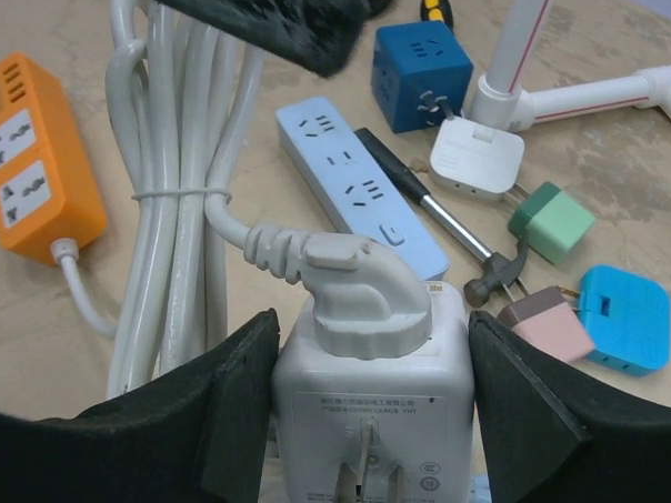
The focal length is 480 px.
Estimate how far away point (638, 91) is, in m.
0.410
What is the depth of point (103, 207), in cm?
32.8
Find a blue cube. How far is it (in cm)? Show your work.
Position in the image: (422, 63)
Edges: (415, 22), (428, 126)
Span in pixels = sqrt((428 - 415)^2 + (126 - 22)^2) = 105 px
Actual span ≈ 7.9 cm
Depth = focal length * actual span / span in pixels = 480 * 7.9 / 105 = 36.1 cm
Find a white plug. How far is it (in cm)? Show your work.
Position in the image: (474, 152)
Edges: (434, 146), (517, 173)
Span in pixels = sqrt((517 - 434)^2 + (173 - 146)^2) = 87 px
Actual span ≈ 6.4 cm
Depth = focal length * actual span / span in pixels = 480 * 6.4 / 87 = 35.3 cm
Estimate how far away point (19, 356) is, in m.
0.269
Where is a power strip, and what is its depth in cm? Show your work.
Position in the image: (363, 203)
Edges: (329, 217), (384, 175)
Span in pixels = sqrt((384 - 329)^2 + (217 - 175)^2) = 69 px
Actual span ≈ 4.6 cm
Depth = focal length * actual span / span in pixels = 480 * 4.6 / 69 = 32.0 cm
